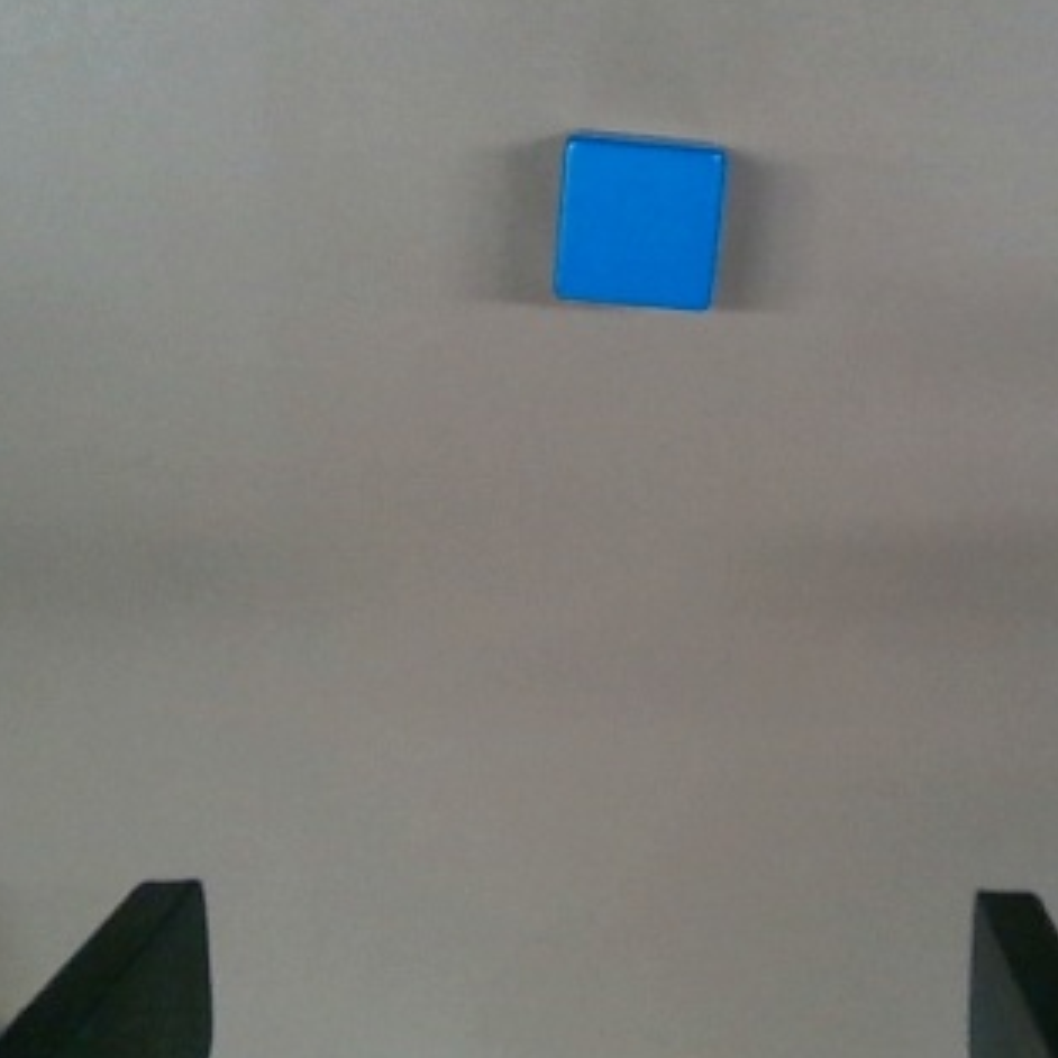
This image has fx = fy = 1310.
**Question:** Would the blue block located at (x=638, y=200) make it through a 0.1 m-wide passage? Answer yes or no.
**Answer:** yes

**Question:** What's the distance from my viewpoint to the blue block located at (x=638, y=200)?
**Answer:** 0.398 m

